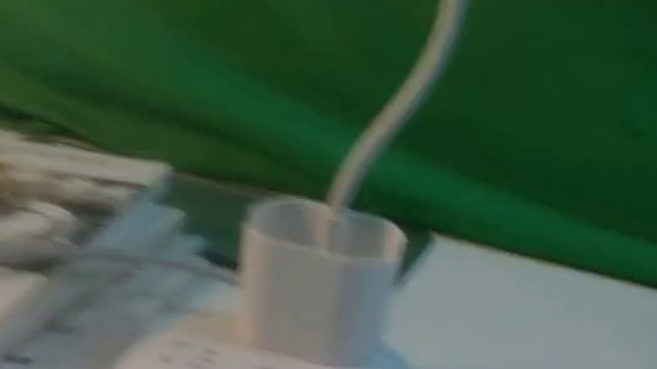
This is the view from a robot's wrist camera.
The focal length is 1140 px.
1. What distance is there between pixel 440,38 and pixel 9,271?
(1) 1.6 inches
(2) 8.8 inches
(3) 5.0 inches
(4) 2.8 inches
(2)
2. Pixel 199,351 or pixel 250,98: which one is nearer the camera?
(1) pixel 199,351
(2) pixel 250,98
(1)
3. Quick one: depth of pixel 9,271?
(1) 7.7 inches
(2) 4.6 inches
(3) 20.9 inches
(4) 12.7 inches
(3)
